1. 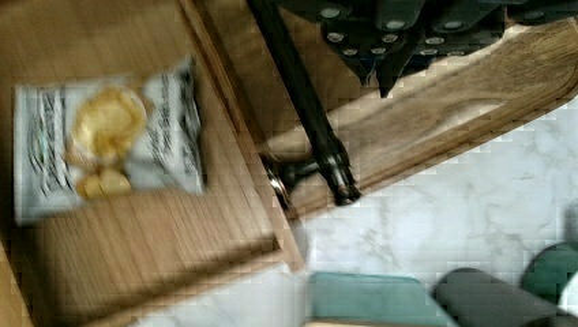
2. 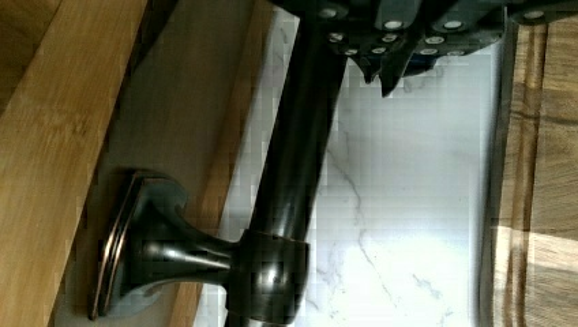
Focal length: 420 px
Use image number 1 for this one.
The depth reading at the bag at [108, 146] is 36.5 centimetres.
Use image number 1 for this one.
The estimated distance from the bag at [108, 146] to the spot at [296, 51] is 18.2 centimetres.
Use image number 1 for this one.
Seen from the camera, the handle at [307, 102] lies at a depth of 34.9 centimetres.
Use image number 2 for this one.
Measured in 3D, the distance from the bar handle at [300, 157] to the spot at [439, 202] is 11.7 centimetres.
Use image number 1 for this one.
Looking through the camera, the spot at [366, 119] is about 41.4 centimetres away.
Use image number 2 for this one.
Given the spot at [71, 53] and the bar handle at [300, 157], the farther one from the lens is the bar handle at [300, 157].
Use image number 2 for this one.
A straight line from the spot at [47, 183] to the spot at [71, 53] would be 3.3 centimetres long.
